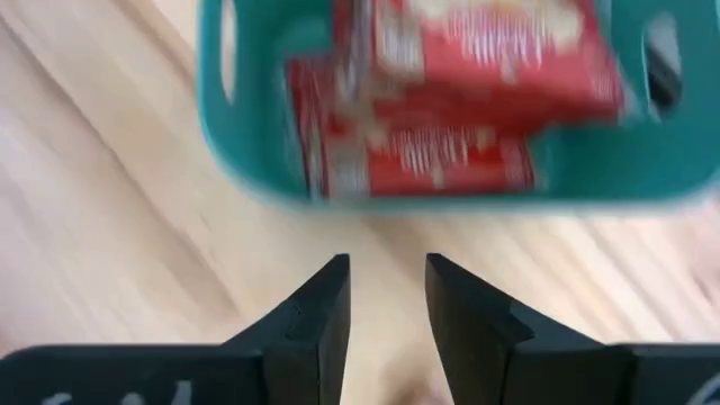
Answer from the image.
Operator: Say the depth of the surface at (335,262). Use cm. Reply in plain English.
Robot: The z-distance from the camera to the surface at (335,262) is 10 cm.
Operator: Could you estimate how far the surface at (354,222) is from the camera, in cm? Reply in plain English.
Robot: The camera sees the surface at (354,222) at a depth of 28 cm.
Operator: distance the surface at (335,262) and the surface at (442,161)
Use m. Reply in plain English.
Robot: Measured point to point, the surface at (335,262) and the surface at (442,161) are 0.18 m apart.
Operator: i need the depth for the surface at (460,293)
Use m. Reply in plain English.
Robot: The camera is separated from the surface at (460,293) by 0.08 m.
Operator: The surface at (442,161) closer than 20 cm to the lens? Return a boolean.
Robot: false
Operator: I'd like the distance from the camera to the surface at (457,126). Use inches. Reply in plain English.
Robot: The z-distance from the camera to the surface at (457,126) is 10 in.
